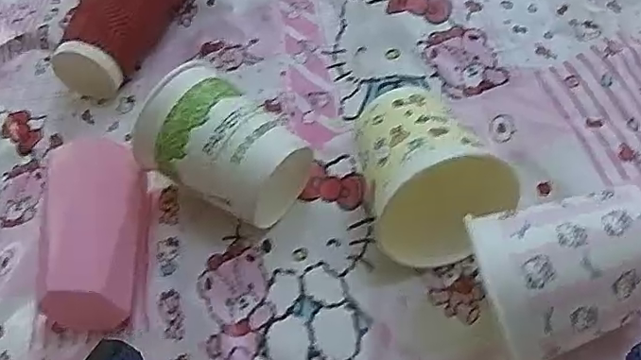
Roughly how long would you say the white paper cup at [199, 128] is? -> 97 mm, roughly.
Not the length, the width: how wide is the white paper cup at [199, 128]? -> 56 mm
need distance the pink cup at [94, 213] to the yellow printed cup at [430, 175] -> About 178 mm.
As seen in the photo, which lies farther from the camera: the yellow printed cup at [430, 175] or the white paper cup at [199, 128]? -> The white paper cup is further away.
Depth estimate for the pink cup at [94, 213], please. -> I'd estimate 282 mm.
